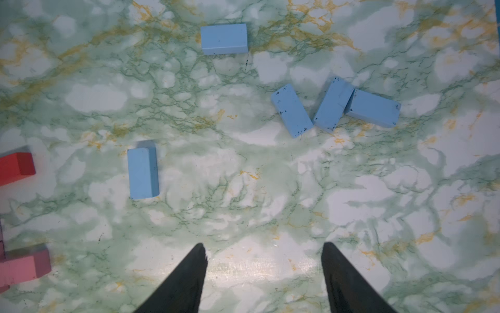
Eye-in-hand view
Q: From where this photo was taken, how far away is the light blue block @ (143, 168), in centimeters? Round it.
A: 22 cm.
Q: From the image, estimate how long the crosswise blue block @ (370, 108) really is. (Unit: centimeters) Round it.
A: 7 cm.
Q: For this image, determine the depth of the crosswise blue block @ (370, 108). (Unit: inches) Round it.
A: 9 in.
